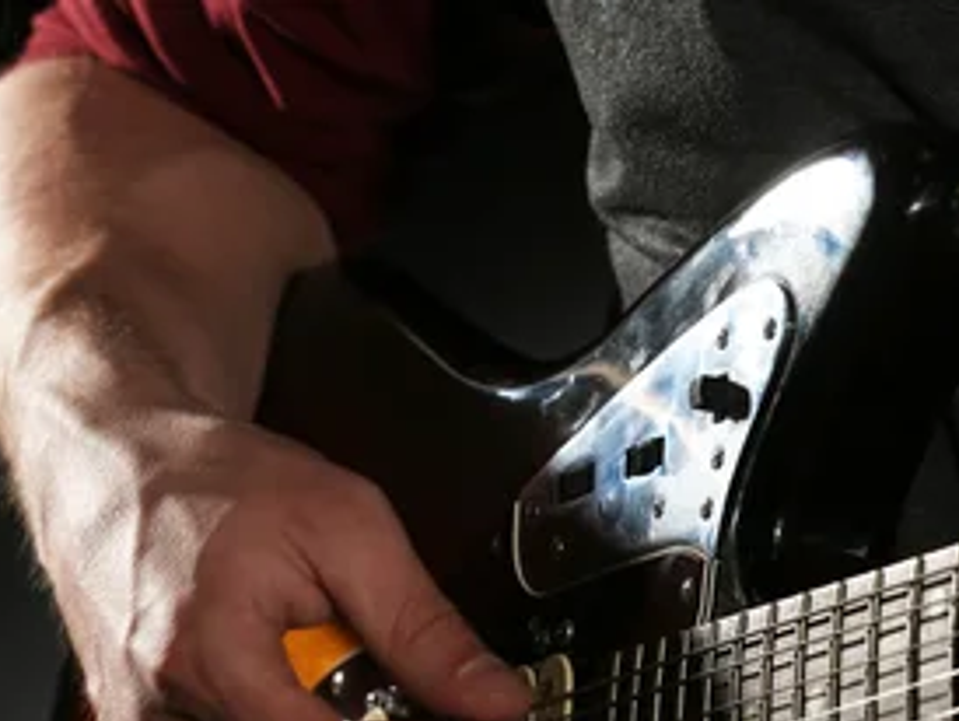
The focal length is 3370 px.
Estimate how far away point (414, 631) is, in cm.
122.0
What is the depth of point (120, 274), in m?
1.44
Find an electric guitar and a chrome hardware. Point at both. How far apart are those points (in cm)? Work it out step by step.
Electric guitar: at (768, 705), depth ≈ 112.9 cm
Chrome hardware: at (656, 449), depth ≈ 120.8 cm
Offset across the image ≈ 10.0 cm
Depth offset = 120.8 - 112.9 = 7.9 cm
Straight-line distance = √(offset across the image² + depth offset²) = √(10.0² + 7.9²) = 12.7 cm
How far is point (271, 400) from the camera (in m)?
1.46
